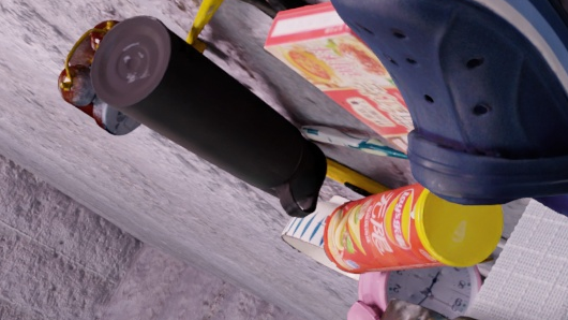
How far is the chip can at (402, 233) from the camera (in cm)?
81.4
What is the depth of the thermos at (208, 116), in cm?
77.1
